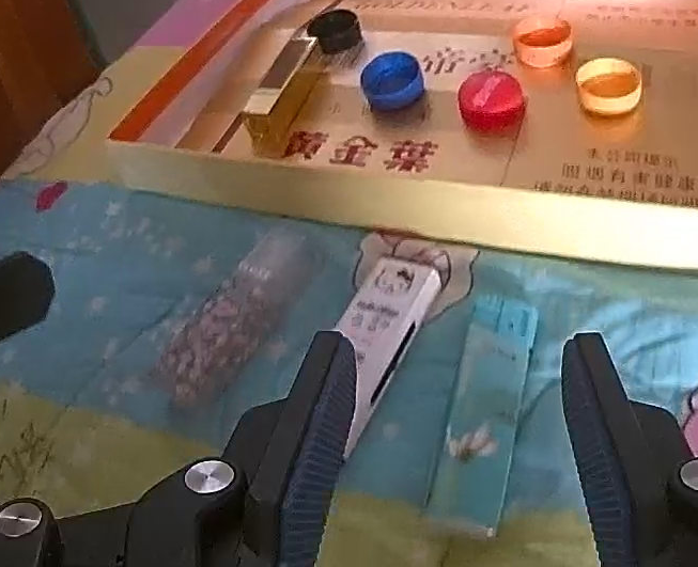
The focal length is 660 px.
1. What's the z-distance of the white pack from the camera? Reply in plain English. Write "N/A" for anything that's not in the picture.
It's roughly 227 millimetres from the lens.
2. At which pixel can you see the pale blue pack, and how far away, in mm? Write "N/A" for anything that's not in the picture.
(487, 408), 197 millimetres
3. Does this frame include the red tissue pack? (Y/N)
N
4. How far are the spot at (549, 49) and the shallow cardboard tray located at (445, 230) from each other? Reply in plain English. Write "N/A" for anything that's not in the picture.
Straight line: 116 millimetres.
